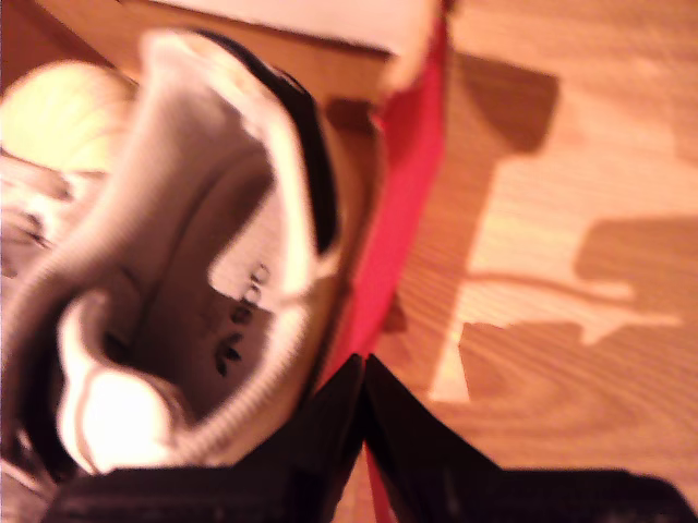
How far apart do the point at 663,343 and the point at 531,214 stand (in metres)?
0.07

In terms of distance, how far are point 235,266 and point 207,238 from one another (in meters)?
0.02

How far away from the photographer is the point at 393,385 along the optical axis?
0.11m

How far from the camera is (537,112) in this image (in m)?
0.22

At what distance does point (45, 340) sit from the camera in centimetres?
14.3

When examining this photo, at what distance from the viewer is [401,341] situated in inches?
8.21

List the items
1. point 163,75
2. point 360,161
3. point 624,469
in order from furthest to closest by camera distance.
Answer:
1. point 360,161
2. point 624,469
3. point 163,75

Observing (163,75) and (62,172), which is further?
(62,172)

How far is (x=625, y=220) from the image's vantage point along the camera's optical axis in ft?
0.68

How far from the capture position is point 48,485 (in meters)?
0.13

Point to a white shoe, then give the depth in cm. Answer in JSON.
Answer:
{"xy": [184, 272], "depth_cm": 19.6}

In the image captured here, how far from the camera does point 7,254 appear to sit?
16.8 centimetres

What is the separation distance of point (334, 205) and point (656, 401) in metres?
0.14

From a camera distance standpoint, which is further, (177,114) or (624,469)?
(624,469)

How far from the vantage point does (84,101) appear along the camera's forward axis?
193 millimetres

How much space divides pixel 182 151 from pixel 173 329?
0.07 m

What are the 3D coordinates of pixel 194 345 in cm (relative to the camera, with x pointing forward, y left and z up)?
(19.4, 6.3, -3.3)

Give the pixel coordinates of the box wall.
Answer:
(399, 217)

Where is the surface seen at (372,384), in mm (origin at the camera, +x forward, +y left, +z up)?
(110, -4, -27)
